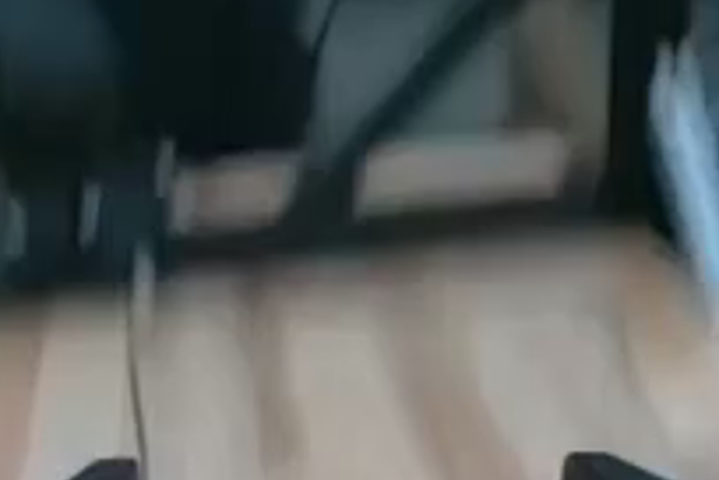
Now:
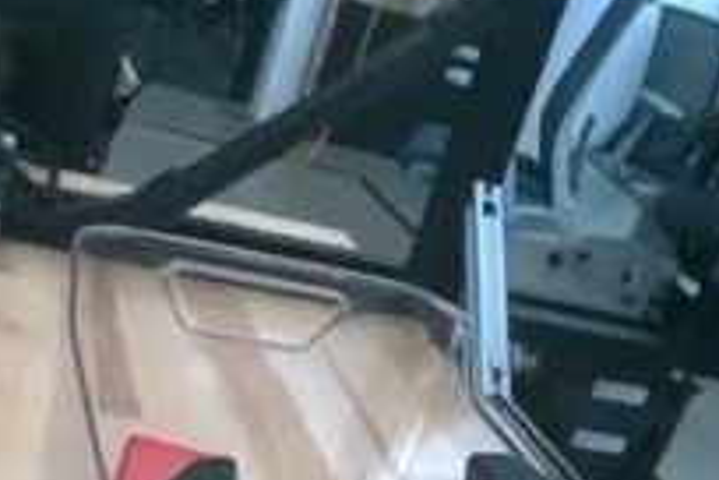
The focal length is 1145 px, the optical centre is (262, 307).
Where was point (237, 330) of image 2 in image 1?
[422, 319]
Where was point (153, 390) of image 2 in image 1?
[322, 430]
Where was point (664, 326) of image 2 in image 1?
out of view
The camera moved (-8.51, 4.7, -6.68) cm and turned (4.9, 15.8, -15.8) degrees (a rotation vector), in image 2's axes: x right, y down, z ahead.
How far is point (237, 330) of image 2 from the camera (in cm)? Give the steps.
In image 1: (422, 319)
Lens distortion: small
With the camera's turn undone = (422, 319) rotated by (-4.9, -15.8, 15.8) degrees = (85, 416)
Shift in x = 85 − 237 = -152 px
Pixels from centre = 85 − 262 = -177 px
Depth = (focal length × move right − pixels from centre × move ahead) / shift = (1145 × (-8.51) − (-177) × (-6.68)) / (-152) = (-9743.95 − 1182.36) / (-152) = -10926.31 / (-152) = 71.9 cm
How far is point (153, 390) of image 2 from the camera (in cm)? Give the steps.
In image 1: (322, 430)
Lens distortion: small
With the camera's turn undone = (322, 430) rotated by (-4.9, -15.8, 15.8) degrees = (-47, 502)
Shift in x = -47 − 153 = -200 px
Pixels from centre = -47 − 262 = -309 px
Depth = (focal length × move right − pixels from centre × move ahead) / shift = (1145 × (-8.51) − (-309) × (-6.68)) / (-200) = (-9743.95 − 2064.12) / (-200) = -11808.07 / (-200) = 59.0 cm
